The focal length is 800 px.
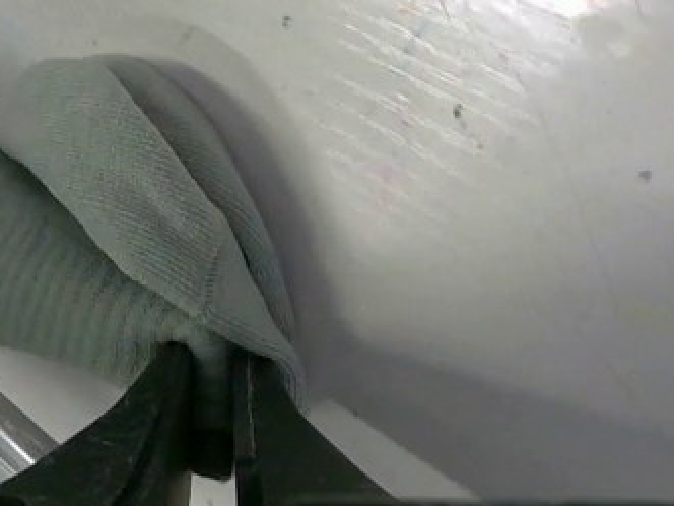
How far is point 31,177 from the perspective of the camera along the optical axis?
5.61 inches

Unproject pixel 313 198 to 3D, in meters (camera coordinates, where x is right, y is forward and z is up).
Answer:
(-0.004, 0.132, 0.009)

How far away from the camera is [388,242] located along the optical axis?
0.13m

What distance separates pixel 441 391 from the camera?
0.14 m

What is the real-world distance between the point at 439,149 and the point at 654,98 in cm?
2.9

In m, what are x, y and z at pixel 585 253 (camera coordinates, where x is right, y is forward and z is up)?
(0.032, 0.109, 0.000)

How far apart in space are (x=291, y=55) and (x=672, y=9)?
53 millimetres

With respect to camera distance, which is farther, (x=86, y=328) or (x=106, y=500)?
(x=86, y=328)

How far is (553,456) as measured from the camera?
0.421ft

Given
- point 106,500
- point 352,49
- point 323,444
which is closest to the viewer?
point 106,500

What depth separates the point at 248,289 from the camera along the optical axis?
0.447ft

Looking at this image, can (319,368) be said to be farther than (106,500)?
Yes

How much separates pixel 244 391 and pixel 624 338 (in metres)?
0.05

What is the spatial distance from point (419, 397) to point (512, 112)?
0.05 meters

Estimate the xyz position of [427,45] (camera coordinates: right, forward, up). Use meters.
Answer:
(0.012, 0.108, 0.028)

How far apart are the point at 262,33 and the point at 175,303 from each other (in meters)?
0.05

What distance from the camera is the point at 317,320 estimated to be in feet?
0.47

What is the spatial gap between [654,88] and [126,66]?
85 millimetres

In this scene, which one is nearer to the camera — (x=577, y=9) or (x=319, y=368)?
(x=577, y=9)

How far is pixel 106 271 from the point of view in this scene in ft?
0.46

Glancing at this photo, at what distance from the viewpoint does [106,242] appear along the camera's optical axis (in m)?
0.13

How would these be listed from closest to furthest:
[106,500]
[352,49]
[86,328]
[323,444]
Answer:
[106,500]
[323,444]
[352,49]
[86,328]

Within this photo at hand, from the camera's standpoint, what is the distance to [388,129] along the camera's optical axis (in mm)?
118
